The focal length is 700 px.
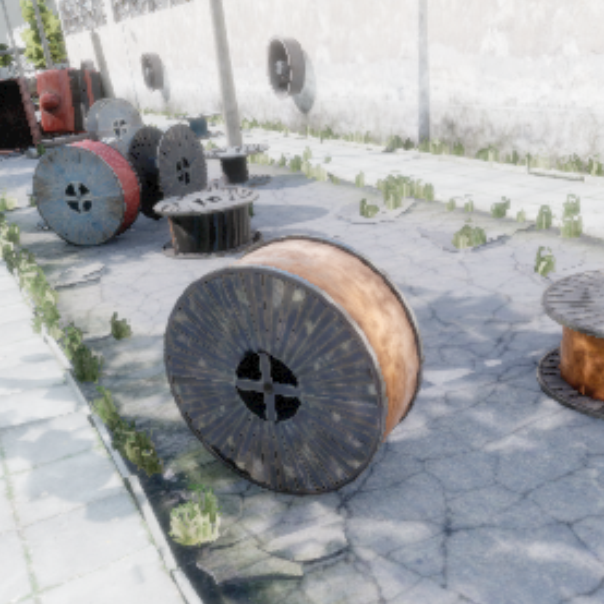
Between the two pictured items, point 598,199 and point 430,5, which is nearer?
point 598,199

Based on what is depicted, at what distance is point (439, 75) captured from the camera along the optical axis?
69.5ft

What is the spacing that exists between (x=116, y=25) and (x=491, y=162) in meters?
38.3

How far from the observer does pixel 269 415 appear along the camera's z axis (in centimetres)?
584

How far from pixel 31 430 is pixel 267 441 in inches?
128

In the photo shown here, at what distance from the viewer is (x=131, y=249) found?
48.9ft

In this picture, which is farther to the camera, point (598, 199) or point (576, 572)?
point (598, 199)

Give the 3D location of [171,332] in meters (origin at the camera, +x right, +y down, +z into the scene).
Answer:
(-1.13, 0.30, 6.00)

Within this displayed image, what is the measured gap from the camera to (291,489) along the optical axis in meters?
5.98

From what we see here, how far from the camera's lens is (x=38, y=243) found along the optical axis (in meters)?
16.4

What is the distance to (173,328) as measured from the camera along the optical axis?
597 centimetres

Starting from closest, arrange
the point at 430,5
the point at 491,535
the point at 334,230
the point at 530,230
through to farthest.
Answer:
1. the point at 491,535
2. the point at 530,230
3. the point at 334,230
4. the point at 430,5

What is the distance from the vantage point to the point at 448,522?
5473 mm

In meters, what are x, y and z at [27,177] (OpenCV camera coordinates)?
(-10.13, -4.34, 26.51)

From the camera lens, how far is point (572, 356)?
721cm

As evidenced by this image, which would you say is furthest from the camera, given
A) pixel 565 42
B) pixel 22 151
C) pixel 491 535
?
pixel 22 151

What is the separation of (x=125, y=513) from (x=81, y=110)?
34.5 meters

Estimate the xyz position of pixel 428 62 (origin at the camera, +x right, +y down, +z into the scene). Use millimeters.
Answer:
(3571, -6592, 21481)

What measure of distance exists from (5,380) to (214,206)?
5858 millimetres

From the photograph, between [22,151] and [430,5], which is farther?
[22,151]

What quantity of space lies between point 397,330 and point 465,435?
1.72 m

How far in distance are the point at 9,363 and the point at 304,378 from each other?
5.82 metres

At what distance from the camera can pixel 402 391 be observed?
18.6 ft
